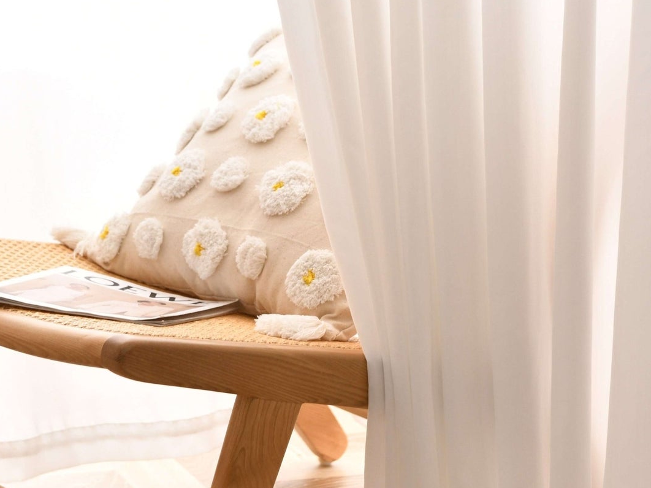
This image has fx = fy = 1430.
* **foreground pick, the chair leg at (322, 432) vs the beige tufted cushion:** beige tufted cushion
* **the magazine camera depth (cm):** 163
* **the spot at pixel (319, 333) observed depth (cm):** 153
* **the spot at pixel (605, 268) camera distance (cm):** 150
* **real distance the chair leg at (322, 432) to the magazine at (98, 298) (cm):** 68
